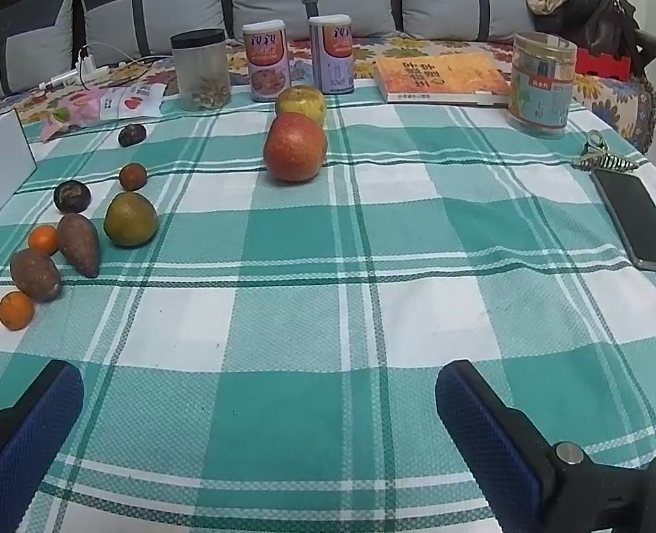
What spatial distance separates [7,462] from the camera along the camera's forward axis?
5.7 cm

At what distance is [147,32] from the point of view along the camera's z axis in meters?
1.169

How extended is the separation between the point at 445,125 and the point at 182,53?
1.285 feet

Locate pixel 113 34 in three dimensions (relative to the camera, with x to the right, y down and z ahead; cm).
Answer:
(-73.0, -82.2, 116.2)

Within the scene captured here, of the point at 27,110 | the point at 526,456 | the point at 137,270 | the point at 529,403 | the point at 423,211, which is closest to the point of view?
the point at 526,456

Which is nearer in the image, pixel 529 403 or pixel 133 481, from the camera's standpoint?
pixel 133 481

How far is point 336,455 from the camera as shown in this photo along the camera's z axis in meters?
0.209

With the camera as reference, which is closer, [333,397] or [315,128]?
[333,397]

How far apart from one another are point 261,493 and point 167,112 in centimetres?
59.0

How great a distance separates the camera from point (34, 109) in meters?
0.974

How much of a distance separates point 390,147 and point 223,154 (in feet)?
0.644

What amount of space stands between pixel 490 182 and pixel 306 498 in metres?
0.344

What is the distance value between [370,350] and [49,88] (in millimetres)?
1492

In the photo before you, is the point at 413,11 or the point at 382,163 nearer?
the point at 382,163

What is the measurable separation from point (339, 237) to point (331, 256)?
26 millimetres

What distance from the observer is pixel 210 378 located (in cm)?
24.6

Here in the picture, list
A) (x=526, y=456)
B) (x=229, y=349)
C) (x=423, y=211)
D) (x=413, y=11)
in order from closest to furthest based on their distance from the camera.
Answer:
(x=526, y=456) < (x=229, y=349) < (x=423, y=211) < (x=413, y=11)

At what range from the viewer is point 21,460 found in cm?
6.3

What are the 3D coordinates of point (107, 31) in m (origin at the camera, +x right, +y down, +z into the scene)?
(-0.756, -0.840, 1.157)

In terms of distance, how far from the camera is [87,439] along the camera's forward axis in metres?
0.206

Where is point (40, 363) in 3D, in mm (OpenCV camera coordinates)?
(-204, 75, 243)

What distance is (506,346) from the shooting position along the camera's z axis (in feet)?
0.850

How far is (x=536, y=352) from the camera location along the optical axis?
0.253 m
